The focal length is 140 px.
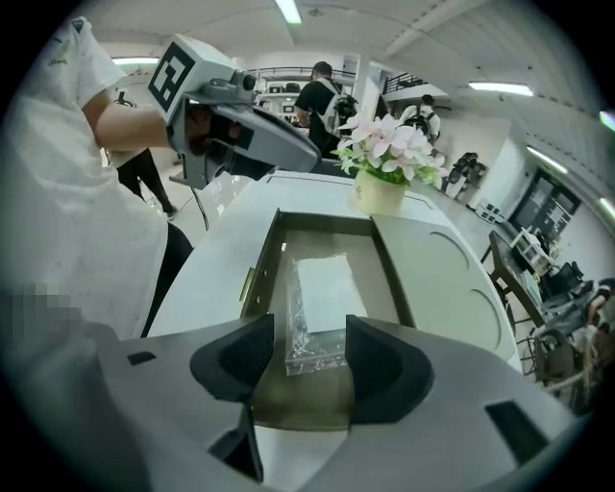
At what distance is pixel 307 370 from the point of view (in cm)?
10.7

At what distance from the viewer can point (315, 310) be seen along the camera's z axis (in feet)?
0.468

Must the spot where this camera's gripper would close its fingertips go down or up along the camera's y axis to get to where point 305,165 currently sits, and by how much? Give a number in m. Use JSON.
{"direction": "up", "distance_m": 0.129}

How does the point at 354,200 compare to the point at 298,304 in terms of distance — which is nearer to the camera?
the point at 298,304

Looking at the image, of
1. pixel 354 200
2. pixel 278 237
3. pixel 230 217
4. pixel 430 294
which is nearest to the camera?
pixel 430 294

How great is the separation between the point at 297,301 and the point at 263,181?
34.3cm

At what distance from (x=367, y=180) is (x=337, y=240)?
143 millimetres

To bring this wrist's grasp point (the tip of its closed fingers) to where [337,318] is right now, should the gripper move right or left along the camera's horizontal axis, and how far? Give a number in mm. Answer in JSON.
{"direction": "right", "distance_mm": 37}

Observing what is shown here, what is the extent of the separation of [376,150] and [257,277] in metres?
0.241

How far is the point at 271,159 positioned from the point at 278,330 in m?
0.165

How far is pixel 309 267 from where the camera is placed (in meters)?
0.177

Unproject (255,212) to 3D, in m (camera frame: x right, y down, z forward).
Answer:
(-0.104, -0.064, 0.268)

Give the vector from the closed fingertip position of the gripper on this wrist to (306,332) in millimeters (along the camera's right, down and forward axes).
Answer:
(4, 31, 24)

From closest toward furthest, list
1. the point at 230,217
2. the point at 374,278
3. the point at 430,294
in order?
the point at 430,294 → the point at 374,278 → the point at 230,217

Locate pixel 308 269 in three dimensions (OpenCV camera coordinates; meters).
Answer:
(0.000, 0.029, 0.176)

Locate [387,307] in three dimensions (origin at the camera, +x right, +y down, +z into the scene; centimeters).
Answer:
(9.2, 7.2, 15.0)

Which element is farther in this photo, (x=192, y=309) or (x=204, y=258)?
(x=204, y=258)

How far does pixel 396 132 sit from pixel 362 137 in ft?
0.185

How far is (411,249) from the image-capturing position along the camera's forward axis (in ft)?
0.530

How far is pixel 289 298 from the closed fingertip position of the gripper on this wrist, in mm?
51

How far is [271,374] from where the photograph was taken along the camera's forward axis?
4.06 inches

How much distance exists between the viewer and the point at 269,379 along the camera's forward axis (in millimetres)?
100

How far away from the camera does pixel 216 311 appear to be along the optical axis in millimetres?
140

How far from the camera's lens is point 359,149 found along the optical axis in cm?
21.8

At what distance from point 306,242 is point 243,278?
3.96 inches

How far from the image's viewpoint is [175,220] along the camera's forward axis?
1406 mm

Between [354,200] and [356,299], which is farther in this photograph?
[354,200]
